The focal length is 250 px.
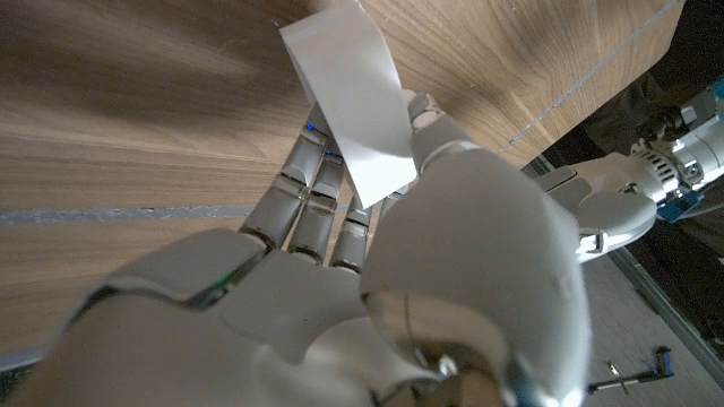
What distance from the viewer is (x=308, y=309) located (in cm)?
6.4

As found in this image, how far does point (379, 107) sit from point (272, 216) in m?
0.061

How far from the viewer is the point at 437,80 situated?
0.268 m

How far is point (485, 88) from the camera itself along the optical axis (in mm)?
320

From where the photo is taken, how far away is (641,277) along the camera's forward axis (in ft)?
5.022

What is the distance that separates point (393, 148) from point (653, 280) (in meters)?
2.222

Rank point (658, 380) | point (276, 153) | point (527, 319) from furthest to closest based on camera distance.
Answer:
1. point (658, 380)
2. point (276, 153)
3. point (527, 319)

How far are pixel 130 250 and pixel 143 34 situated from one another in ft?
0.693

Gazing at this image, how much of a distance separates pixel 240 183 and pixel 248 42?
0.427 feet

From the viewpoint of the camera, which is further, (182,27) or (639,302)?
(639,302)

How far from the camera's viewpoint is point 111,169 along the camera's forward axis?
183 millimetres

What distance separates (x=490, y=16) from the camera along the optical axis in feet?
0.763

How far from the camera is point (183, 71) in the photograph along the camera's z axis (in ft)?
0.514

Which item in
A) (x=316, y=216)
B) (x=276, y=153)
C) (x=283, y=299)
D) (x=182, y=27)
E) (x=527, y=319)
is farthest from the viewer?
(x=276, y=153)

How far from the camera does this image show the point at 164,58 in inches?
5.78

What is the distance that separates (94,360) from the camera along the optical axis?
4.5cm

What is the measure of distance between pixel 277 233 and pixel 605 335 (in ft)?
7.800

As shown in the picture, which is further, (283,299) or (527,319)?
(283,299)

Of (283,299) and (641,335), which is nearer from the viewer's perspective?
(283,299)

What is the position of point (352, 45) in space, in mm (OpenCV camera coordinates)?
(-6, -65, 105)

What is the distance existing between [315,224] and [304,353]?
64 mm

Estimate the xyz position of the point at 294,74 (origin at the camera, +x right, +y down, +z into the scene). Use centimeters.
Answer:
(-5.4, -9.7, 19.0)

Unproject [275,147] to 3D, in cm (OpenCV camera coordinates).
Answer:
(-8.6, -5.7, 23.8)
